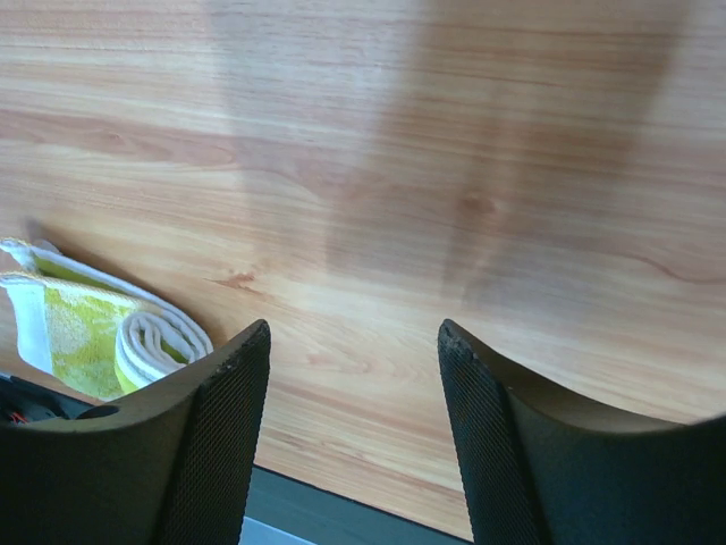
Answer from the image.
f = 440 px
- At what distance from the camera does the point at (269, 137) appear in inches? Number only.
= 5.5
- Checking: how far is the point at (261, 114) from my camera right now in inches? Number only.
= 5.3
- distance camera the point at (528, 273)
Measure in inches. Number only.
= 5.4
